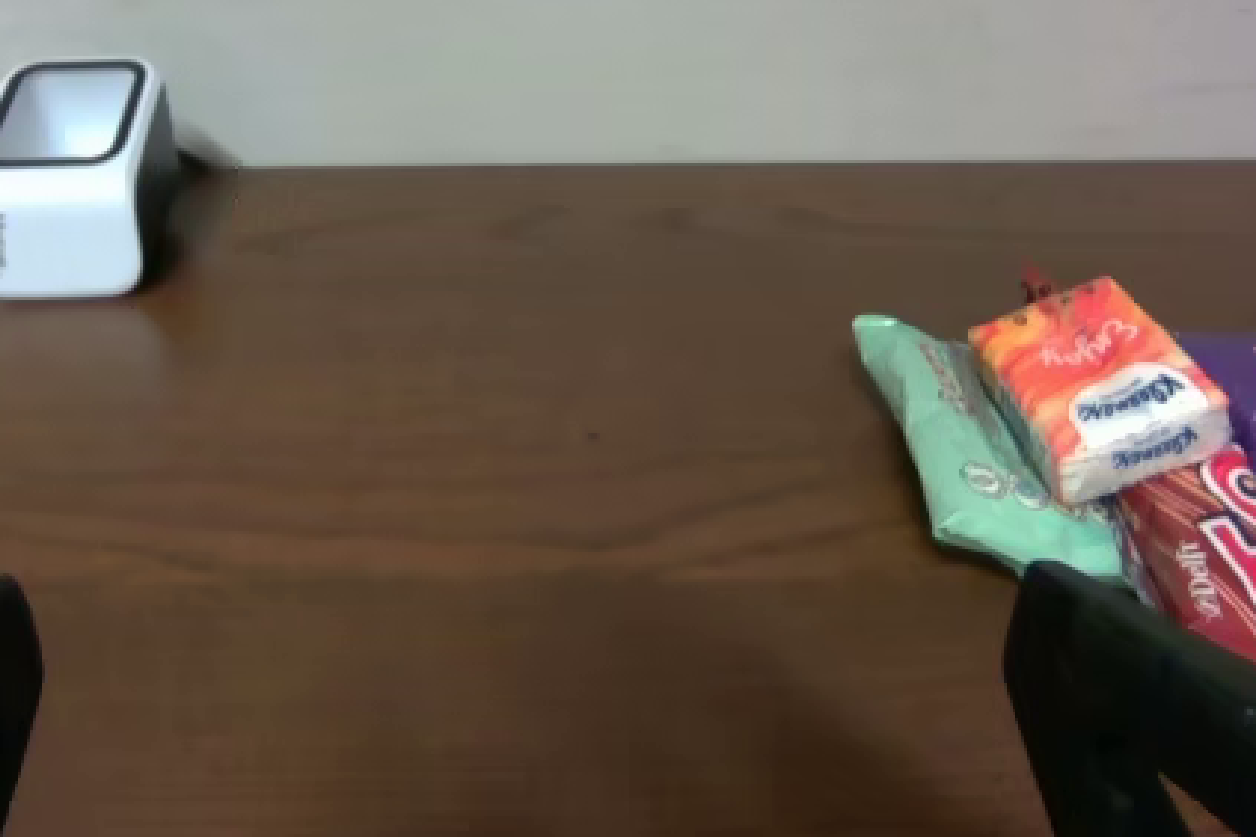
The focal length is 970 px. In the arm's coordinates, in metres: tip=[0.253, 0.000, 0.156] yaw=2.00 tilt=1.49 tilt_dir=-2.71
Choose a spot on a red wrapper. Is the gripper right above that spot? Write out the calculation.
Red wrapper: pixel (1230, 577)
Spot straight below the gripper: below the picture
Error right in the picture ≈ 0.207 m
Error up in the picture ≈ 0.140 m
Picture right, in the arm's axes = (cos(yaw), sin(yaw)) = (cos(2.00), sin(2.00)) = (-0.416, 0.909)
Picture up, in the arm's axes = (-sin(yaw), cos(yaw)) = (-0.909, -0.416)
Move = error right * picture right + error up * picture up = 0.207 * (-0.416, 0.909) + 0.140 * (-0.909, -0.416) = (-0.213, 0.130) m
Goal = tip + move = (0.253, 0.000) + (-0.213, 0.130) = (0.040, 0.130) m
Distance to move = sqrt((-0.213)^2 + 0.130^2) = 0.250 m
Lined up (within 0.02 m)? 0.250 >= 0.02, so no
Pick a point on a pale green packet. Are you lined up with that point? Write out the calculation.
Pale green packet: pixel (963, 473)
Spot straight below the gripper: below the picture
Error right in the picture ≈ 0.147 m
Error up in the picture ≈ 0.188 m
Picture right, in the arm's axes = (cos(yaw), sin(yaw)) = (cos(2.00), sin(2.00)) = (-0.416, 0.909)
Picture up, in the arm's axes = (-sin(yaw), cos(yaw)) = (-0.909, -0.416)
Move = error right * picture right + error up * picture up = 0.147 * (-0.416, 0.909) + 0.188 * (-0.909, -0.416) = (-0.232, 0.055) m
Goal = tip + move = (0.253, 0.000) + (-0.232, 0.055) = (0.021, 0.055) m
Distance to move = sqrt((-0.232)^2 + 0.055^2) = 0.238 m
Lined up (within 0.02 m)? 0.238 >= 0.02, so no
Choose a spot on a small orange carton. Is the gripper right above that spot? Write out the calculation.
Small orange carton: pixel (1094, 393)
Spot straight below the gripper: below the picture
Error right in the picture ≈ 0.188 m
Error up in the picture ≈ 0.194 m
Picture right, in the arm's axes = (cos(yaw), sin(yaw)) = (cos(2.00), sin(2.00)) = (-0.416, 0.909)
Picture up, in the arm's axes = (-sin(yaw), cos(yaw)) = (-0.909, -0.416)
Move = error right * picture right + error up * picture up = 0.188 * (-0.416, 0.909) + 0.194 * (-0.909, -0.416) = (-0.255, 0.090) m
Goal = tip + move = (0.253, 0.000) + (-0.255, 0.090) = (-0.002, 0.090) m
Distance to move = sqrt((-0.255)^2 + 0.090^2) = 0.270 m
Lined up (within 0.02 m)? 0.270 >= 0.02, so no
